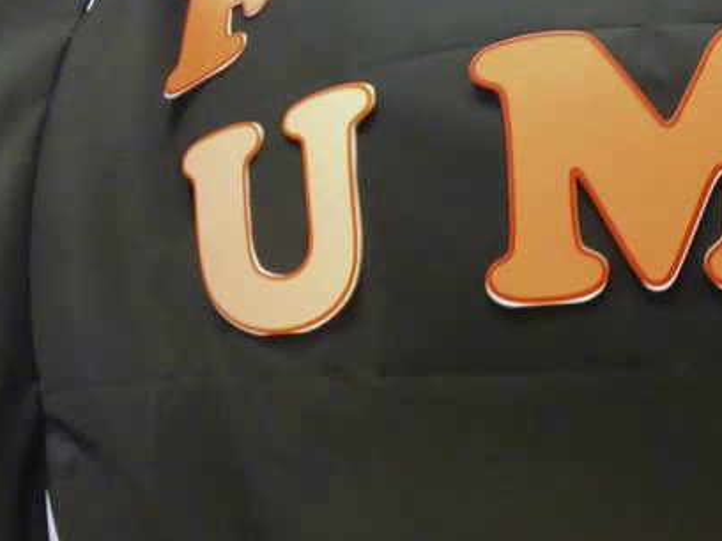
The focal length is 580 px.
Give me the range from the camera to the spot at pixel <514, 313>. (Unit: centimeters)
roughly 57.2 cm

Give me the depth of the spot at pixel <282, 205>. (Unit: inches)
roughly 29.2 in

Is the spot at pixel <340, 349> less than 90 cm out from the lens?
yes

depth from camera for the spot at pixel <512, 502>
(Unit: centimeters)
roughly 57.7 cm

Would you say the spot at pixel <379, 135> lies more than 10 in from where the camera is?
yes

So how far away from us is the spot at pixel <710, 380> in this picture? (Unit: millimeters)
roughly 465 mm

